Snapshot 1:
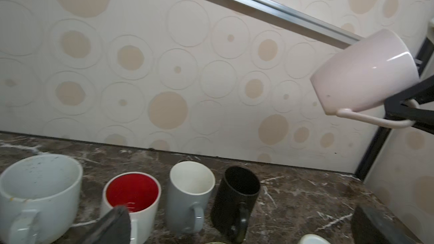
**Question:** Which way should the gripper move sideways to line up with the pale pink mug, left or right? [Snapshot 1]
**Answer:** right

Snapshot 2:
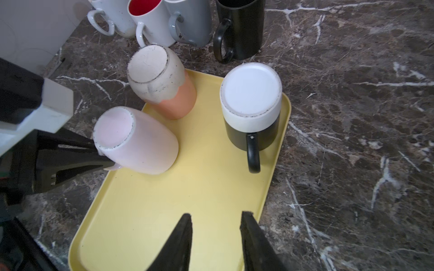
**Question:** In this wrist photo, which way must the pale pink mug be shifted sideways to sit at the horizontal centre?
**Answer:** right

